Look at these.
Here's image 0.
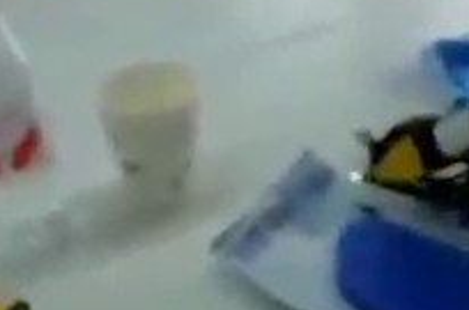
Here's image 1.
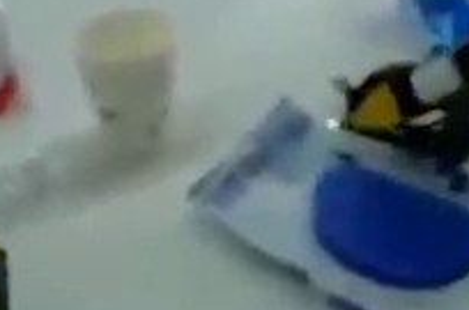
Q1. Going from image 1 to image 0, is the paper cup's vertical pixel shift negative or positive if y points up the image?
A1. negative

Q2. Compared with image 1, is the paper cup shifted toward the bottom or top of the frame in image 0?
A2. bottom

